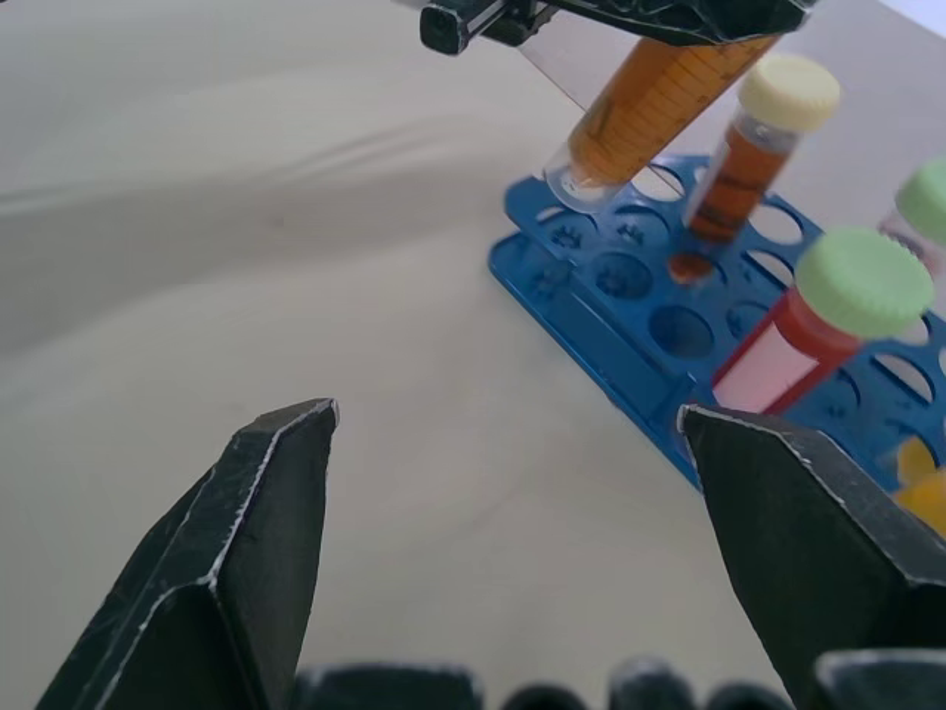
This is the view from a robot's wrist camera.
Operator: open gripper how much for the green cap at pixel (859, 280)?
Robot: 3.4 cm.
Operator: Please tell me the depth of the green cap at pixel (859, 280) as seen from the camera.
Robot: 16.5 cm.
